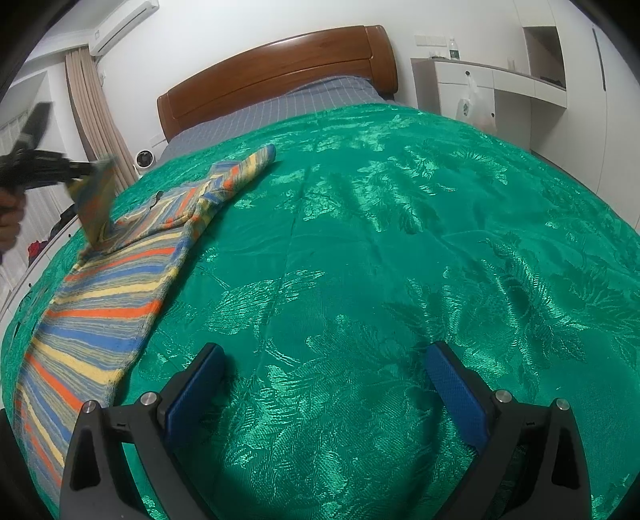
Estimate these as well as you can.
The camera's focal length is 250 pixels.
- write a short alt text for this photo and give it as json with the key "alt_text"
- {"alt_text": "gripper jaws over a bed, with a striped cloth being lifted by another gripper on the left"}
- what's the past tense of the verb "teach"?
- the past tense of "teach" is "taught".
- Please determine whether the wooden headboard at [276, 76] is closer to the camera than the spot at pixel [315, 211].
- no
- From where the camera stands, is the spot at pixel [247, 401] or the spot at pixel [321, 87] closer?
- the spot at pixel [247, 401]
- Please report the distance between the lens and the spot at pixel [205, 328].
- about 134mm
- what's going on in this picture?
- a gripper camera looks across a bed in a bedroom while another gripper at the left holds up one end of a striped cloth.
- Range to the point at [145, 159]?
- about 1598mm
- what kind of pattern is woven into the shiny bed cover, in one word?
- leaves
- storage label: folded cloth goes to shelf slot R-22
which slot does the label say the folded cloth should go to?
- slot R-22
